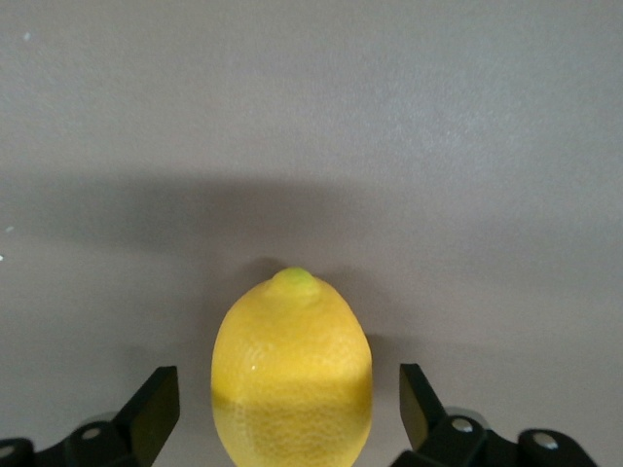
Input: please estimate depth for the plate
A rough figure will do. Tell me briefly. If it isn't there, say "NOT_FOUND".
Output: NOT_FOUND
Input: Give the pixel coordinates of a lemon. If it isn't there, say "NOT_FOUND".
Output: 293,374
